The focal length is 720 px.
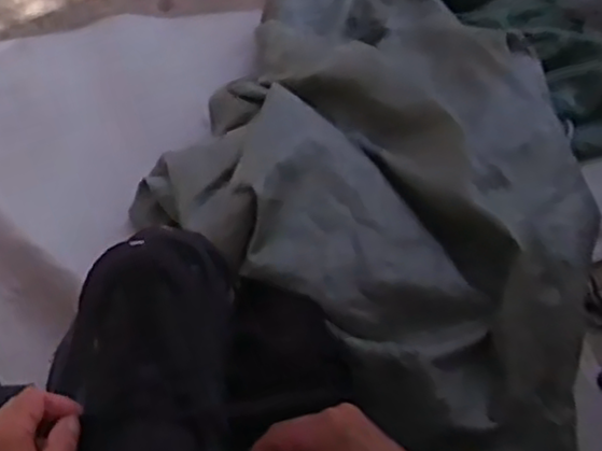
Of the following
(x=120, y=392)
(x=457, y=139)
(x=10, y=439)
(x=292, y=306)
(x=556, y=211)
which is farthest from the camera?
(x=556, y=211)

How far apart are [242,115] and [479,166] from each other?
331 mm

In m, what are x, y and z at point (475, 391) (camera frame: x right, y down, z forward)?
(0.175, 0.174, 0.792)

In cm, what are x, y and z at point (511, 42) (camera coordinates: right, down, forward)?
(28.3, -25.4, 110.7)

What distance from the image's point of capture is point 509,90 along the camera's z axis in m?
1.006

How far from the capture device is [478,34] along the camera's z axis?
43.59 inches

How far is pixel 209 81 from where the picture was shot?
1.096m

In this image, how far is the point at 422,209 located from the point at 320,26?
0.433 m

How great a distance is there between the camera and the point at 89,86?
1063mm

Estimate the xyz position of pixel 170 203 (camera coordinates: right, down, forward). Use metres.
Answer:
(-0.176, -0.029, 0.957)

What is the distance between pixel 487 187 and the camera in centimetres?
83.6

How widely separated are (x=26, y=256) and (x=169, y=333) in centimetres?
56.6

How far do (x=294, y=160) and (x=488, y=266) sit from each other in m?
0.239

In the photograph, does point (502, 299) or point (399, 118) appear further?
point (399, 118)

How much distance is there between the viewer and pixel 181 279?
525 mm

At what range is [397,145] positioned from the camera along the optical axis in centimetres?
91.1

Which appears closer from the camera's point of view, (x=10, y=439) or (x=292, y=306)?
(x=10, y=439)

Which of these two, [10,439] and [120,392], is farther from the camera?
[120,392]

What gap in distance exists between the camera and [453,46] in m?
1.127

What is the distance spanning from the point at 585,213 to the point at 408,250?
29.7cm

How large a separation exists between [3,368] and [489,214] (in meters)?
0.644

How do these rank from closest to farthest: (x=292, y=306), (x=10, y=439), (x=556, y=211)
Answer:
(x=10, y=439) < (x=292, y=306) < (x=556, y=211)

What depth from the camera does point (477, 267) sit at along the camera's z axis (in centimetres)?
84.5
